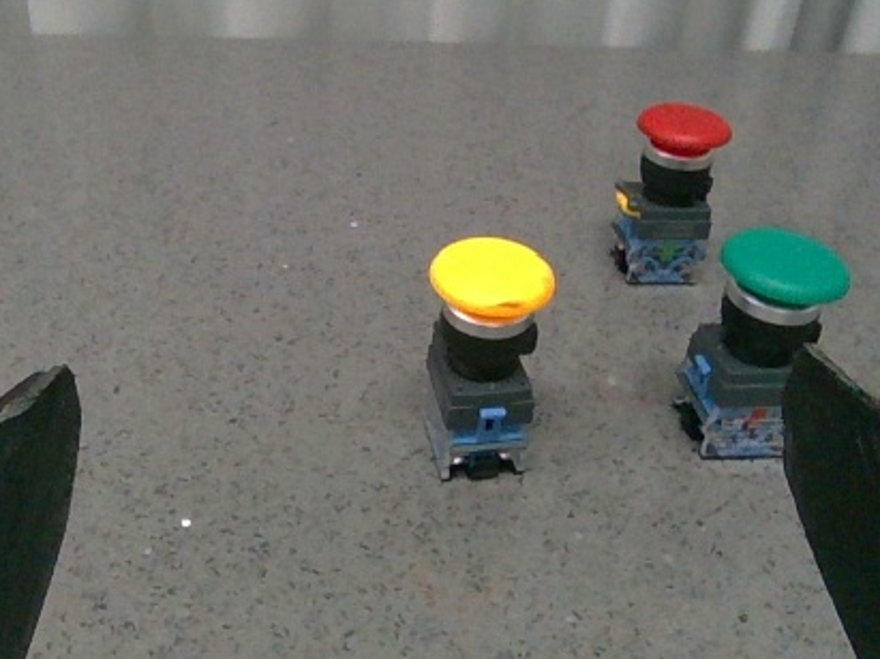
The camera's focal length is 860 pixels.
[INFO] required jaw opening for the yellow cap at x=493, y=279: 3.7 centimeters
